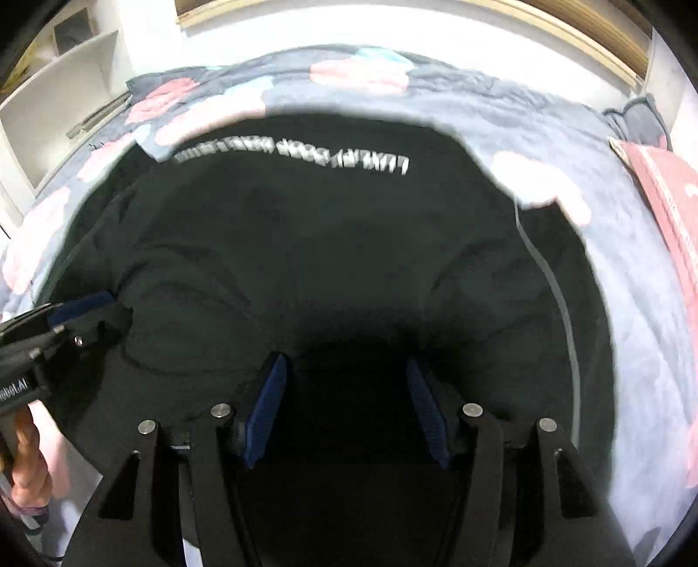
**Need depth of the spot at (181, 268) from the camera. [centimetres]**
Approx. 12.8 cm

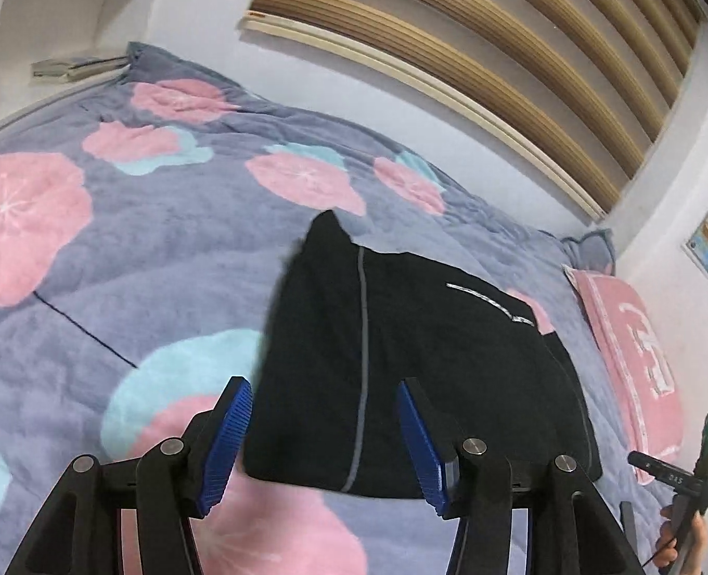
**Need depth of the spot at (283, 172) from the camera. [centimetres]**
Approx. 54.8 cm

